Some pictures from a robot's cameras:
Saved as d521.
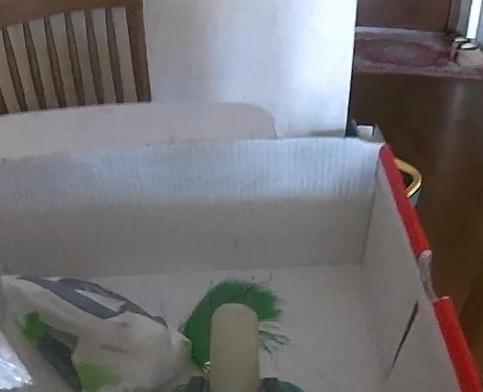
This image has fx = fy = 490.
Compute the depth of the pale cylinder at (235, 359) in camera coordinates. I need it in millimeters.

It's 132 mm away.

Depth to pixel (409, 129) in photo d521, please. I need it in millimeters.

1932 mm or so.

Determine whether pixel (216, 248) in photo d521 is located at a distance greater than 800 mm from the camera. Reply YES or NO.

NO.

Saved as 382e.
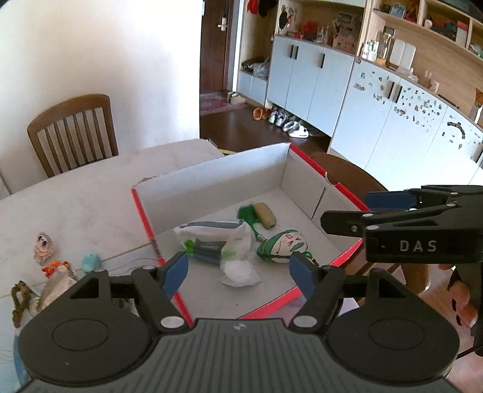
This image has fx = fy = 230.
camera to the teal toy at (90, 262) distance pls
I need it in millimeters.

The teal toy at (90, 262) sits about 278 mm away.

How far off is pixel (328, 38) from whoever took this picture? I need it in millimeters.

About 1671 mm from the camera.

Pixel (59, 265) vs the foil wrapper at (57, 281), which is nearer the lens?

The foil wrapper at (57, 281) sits closer.

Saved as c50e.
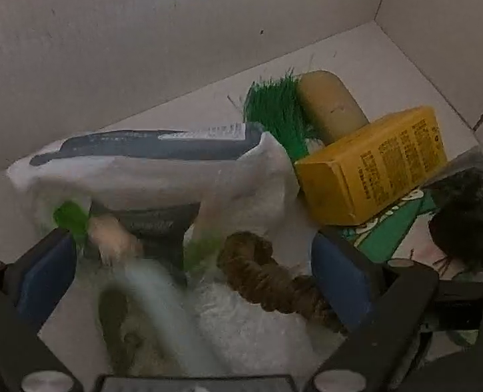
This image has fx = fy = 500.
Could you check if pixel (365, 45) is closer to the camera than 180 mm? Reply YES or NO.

NO.

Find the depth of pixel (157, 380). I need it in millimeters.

Roughly 65 mm from the viewpoint.

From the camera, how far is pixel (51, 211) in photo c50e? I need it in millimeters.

I'd say 183 mm.

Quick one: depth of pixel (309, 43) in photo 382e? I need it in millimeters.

The depth is 1603 mm.

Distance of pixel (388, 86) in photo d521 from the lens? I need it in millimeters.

It's about 2225 mm away.

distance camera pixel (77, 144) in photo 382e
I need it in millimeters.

Depth: 899 mm.

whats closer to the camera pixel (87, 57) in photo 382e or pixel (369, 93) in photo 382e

Should be pixel (87, 57) in photo 382e.

